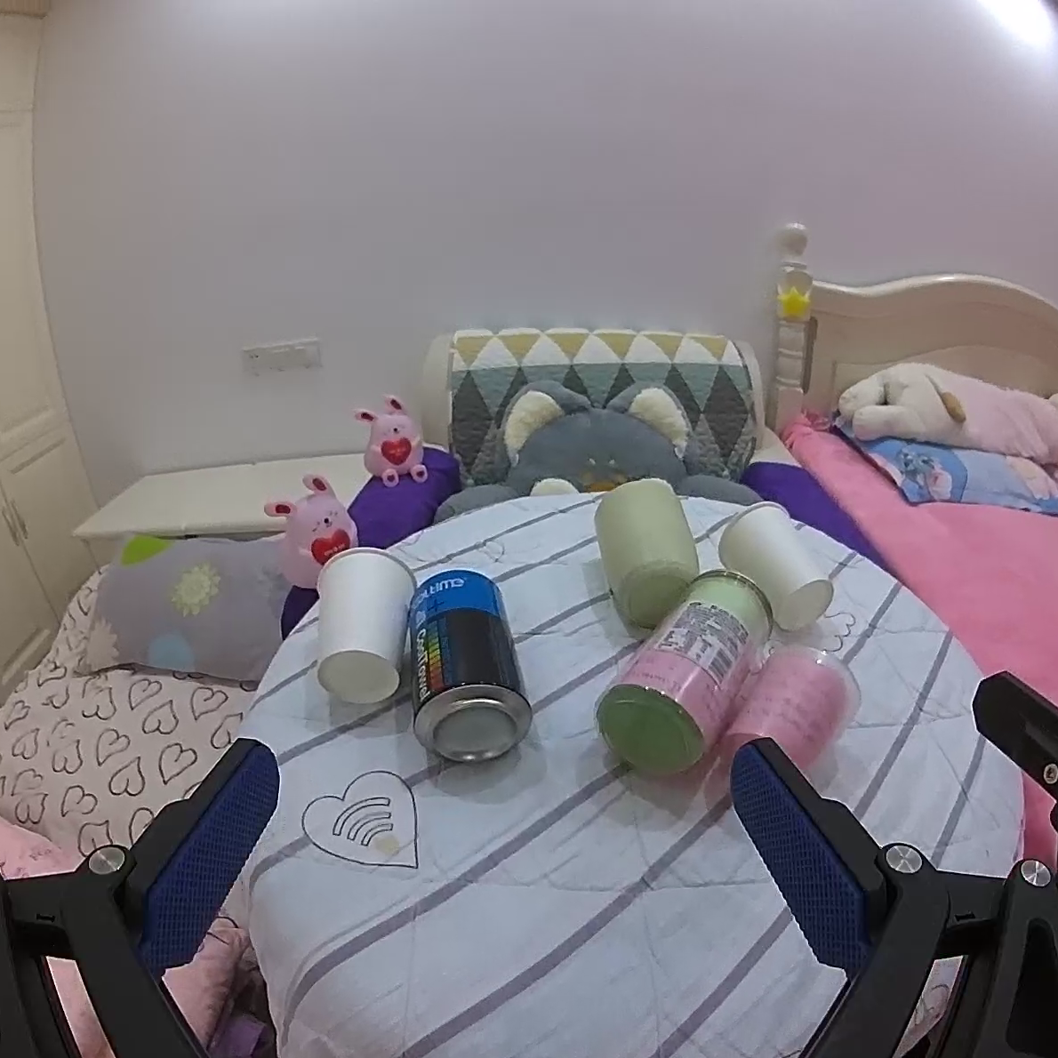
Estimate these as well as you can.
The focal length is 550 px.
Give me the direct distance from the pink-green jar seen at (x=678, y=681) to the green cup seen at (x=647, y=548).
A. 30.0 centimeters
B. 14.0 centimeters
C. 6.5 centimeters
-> B
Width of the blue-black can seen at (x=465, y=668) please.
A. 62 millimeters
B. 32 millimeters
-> A
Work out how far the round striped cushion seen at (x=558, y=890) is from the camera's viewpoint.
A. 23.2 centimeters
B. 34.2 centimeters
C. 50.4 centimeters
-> A
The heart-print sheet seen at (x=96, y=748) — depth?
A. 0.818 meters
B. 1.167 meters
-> A
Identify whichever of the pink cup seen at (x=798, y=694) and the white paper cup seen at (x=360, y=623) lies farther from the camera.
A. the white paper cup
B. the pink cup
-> A
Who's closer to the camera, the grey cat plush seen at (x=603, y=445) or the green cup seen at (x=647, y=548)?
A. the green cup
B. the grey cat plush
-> A
